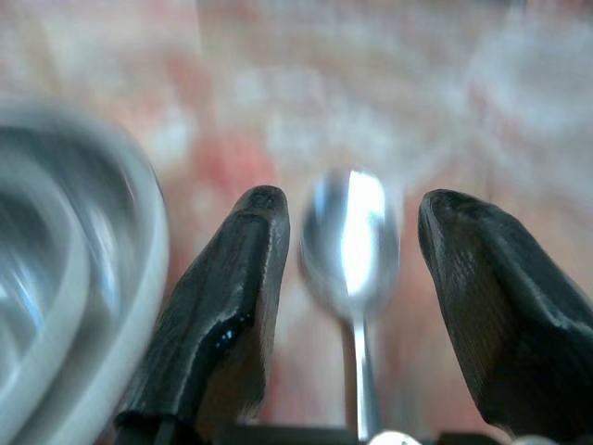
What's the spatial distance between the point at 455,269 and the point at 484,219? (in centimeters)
They're about 1.2 centimeters apart.

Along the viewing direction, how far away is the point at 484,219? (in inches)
2.9 inches.

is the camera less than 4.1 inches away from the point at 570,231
No

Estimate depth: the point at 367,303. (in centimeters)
About 13.2 centimeters.

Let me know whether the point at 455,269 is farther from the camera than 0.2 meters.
No

